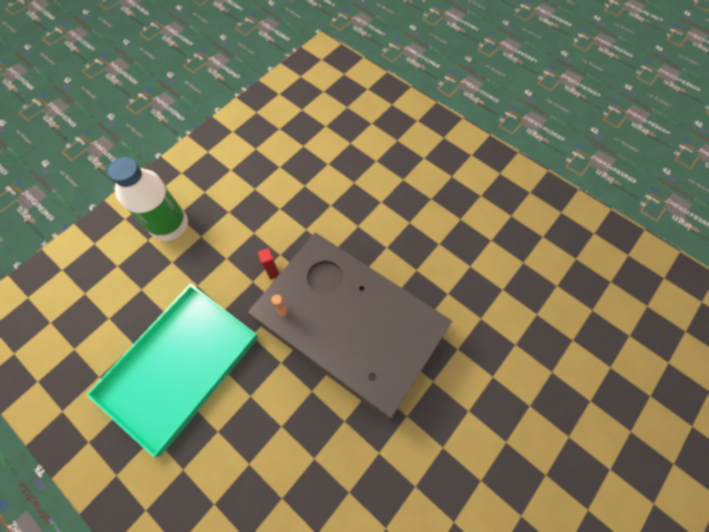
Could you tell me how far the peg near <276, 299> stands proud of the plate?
~4.3 cm
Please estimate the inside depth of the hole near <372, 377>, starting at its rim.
~0.6 cm
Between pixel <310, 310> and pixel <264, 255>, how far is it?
~8.5 cm
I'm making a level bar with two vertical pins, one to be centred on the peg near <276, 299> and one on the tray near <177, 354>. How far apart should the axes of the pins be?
~13.4 cm
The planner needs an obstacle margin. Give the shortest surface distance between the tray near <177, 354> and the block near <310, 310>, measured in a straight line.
~1.1 cm
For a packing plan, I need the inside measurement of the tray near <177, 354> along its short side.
~10.2 cm
